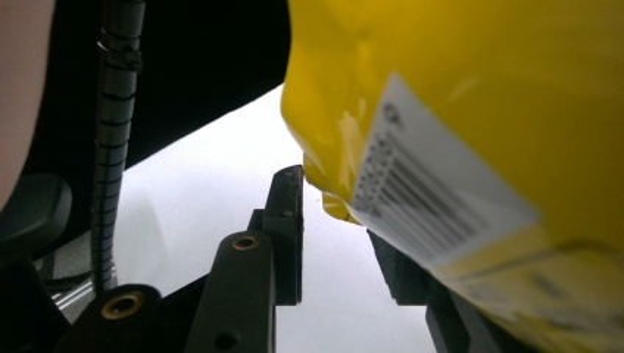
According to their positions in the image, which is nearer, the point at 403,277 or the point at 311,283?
the point at 403,277

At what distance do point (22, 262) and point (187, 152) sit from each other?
0.187 m

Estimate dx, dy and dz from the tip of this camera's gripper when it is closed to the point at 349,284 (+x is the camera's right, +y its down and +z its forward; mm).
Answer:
(18, 66, 109)

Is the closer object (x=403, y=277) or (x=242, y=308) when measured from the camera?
(x=242, y=308)

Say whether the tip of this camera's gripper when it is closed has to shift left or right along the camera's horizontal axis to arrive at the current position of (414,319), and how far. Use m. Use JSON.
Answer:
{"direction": "right", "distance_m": 0.055}

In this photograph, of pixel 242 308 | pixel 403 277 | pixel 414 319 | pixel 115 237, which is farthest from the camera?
pixel 115 237

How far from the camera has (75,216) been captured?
1.057 m

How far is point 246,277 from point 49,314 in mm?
331

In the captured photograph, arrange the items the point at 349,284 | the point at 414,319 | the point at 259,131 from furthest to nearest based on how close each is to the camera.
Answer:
1. the point at 259,131
2. the point at 349,284
3. the point at 414,319

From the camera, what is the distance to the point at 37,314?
0.275 meters

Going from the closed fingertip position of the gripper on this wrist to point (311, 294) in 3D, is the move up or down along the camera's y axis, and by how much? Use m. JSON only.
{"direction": "down", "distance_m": 0.074}

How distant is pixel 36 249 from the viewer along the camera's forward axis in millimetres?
222

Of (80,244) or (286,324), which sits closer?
(286,324)

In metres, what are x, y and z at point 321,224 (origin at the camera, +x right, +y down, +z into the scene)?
(0.009, 0.039, 0.264)

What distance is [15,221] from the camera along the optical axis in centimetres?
22.1

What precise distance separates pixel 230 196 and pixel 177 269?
82mm

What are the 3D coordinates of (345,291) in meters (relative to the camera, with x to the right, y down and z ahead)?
(0.024, 0.079, 0.219)

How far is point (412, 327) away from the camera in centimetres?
19.2

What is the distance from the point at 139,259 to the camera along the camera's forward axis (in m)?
0.291

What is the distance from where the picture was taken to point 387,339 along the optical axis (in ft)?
0.628

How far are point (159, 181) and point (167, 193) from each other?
0.028 metres

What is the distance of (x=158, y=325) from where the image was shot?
0.060 metres

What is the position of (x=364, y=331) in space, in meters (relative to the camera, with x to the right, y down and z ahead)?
(0.033, 0.096, 0.198)

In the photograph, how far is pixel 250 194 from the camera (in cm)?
31.0

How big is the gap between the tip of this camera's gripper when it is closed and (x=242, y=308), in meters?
0.061

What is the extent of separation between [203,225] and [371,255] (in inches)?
6.26
